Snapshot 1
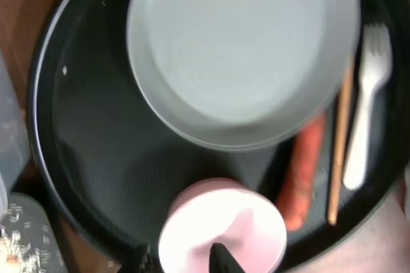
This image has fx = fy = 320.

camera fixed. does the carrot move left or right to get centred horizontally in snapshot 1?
left

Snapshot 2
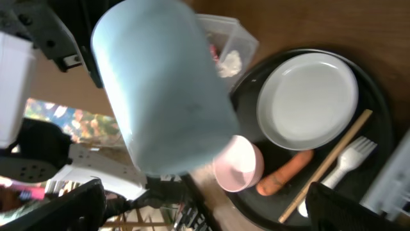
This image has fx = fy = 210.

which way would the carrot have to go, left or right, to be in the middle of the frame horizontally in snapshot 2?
left

